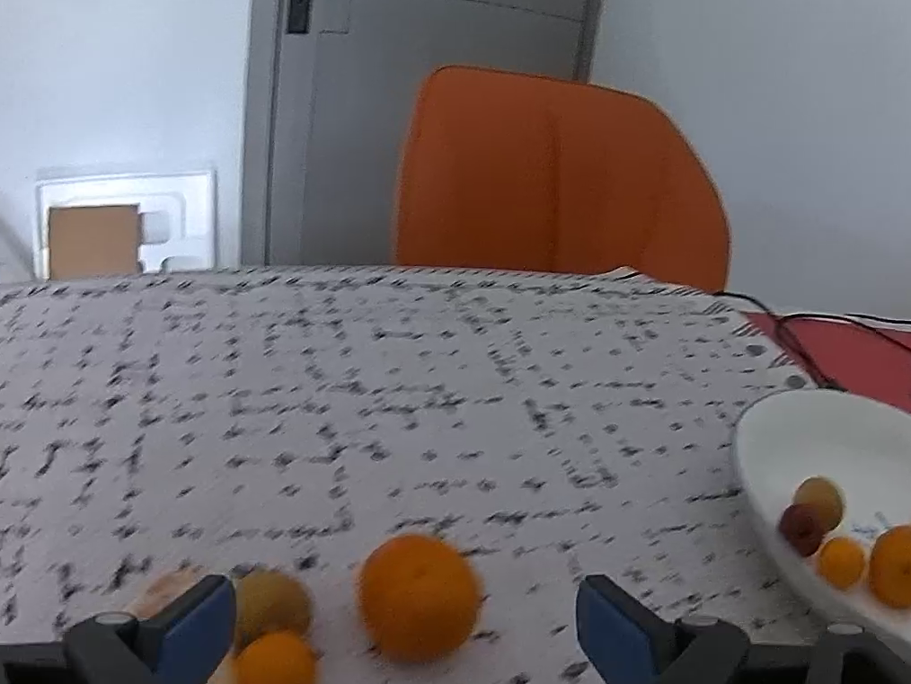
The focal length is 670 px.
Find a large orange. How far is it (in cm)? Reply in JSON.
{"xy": [418, 596], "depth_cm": 20.4}
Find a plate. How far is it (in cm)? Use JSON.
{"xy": [888, 457], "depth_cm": 31.9}
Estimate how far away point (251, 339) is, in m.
0.39
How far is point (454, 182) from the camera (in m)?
0.68
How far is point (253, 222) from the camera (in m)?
1.62
